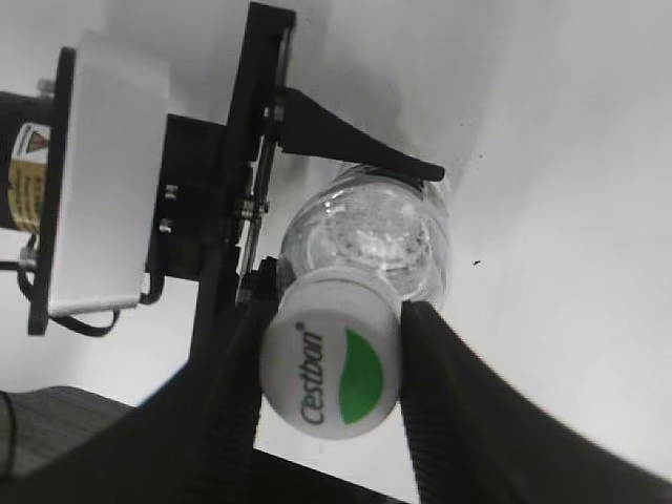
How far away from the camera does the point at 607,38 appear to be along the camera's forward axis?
0.231m

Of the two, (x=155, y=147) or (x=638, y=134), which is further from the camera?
(x=638, y=134)

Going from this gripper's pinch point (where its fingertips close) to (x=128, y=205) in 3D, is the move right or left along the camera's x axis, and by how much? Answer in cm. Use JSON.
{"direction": "left", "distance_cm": 4.9}

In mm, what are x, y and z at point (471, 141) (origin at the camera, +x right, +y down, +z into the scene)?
(66, -45, 255)

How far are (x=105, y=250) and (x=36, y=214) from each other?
0.080 metres

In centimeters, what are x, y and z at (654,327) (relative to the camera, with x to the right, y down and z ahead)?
(16.1, 4.8, 26.5)

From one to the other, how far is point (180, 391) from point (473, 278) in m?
0.217

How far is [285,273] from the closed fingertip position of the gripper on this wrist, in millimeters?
48

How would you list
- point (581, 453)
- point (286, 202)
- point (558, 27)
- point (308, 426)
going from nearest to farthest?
point (581, 453) < point (308, 426) < point (558, 27) < point (286, 202)

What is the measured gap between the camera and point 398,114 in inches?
10.16

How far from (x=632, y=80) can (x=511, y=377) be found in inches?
6.42

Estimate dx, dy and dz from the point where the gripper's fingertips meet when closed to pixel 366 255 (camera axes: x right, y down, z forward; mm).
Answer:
(10, -18, 36)

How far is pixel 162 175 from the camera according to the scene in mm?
174

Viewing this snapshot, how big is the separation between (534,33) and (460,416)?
8.34 inches

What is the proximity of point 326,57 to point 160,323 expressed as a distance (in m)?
0.190

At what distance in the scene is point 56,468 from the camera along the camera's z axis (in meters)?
0.063

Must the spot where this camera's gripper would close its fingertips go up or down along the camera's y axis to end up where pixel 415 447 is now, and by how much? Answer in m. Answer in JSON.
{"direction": "down", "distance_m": 0.019}

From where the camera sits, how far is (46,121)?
0.610 feet

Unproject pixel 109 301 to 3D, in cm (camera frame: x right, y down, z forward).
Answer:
(-5.7, 1.7, 12.9)

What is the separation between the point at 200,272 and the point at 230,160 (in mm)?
44

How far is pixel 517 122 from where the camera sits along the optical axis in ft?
0.817

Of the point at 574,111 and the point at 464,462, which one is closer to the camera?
the point at 464,462

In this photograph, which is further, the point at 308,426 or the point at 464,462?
the point at 308,426

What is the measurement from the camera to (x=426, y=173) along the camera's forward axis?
0.670 ft

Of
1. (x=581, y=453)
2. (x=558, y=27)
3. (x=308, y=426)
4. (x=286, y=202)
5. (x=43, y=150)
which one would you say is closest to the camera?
(x=581, y=453)

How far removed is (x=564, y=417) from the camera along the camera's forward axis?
0.290 meters

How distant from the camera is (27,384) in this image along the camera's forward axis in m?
0.361
